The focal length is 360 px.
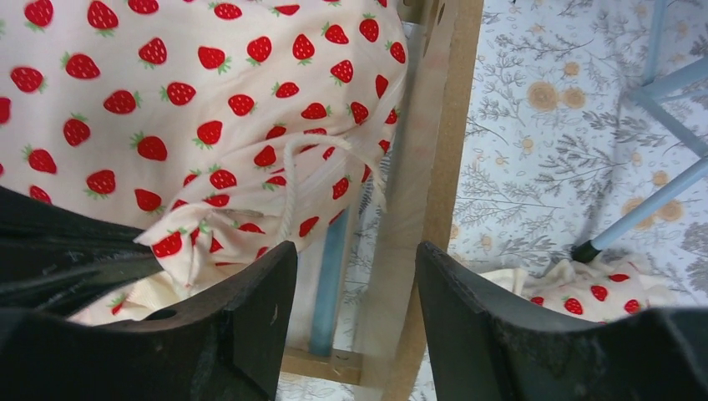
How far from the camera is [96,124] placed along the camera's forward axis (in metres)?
0.225

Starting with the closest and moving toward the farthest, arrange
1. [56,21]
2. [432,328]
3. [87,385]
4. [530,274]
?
[87,385], [432,328], [56,21], [530,274]

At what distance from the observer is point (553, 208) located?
427 millimetres

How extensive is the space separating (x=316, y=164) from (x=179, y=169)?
0.096 meters

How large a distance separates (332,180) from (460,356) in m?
0.163

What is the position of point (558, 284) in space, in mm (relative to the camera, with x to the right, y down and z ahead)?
(215, 85, 383)

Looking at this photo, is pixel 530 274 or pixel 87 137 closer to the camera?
pixel 87 137

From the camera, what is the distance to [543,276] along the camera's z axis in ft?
1.357

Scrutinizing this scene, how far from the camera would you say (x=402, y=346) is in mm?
163

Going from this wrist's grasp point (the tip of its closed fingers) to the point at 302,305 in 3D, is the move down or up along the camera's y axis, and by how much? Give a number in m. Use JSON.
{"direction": "down", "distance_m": 0.066}

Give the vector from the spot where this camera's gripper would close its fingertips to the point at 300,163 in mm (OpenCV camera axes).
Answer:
(-35, -44, 74)

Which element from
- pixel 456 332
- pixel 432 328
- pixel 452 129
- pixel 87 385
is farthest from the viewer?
pixel 452 129

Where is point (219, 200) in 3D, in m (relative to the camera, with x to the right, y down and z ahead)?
(-0.070, -0.002, 0.182)

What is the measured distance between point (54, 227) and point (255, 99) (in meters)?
0.147

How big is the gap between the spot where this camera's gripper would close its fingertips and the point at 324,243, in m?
0.160

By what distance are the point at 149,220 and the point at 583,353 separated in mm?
271

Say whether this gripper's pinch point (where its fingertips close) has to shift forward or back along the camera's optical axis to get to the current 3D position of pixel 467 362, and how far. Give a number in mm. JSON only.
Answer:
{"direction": "back", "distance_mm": 68}

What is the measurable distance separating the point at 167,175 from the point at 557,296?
1.221 feet

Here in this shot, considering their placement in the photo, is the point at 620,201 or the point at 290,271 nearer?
the point at 290,271

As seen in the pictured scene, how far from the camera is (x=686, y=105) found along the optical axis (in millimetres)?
453

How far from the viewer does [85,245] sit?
0.472 feet

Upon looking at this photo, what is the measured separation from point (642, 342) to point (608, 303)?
398 mm

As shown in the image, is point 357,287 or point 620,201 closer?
point 357,287

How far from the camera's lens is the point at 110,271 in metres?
0.155

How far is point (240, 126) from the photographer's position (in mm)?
247

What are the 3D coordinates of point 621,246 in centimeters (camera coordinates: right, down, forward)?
(31.4, 4.9, 42.4)

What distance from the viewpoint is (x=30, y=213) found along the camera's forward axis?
13.1 cm
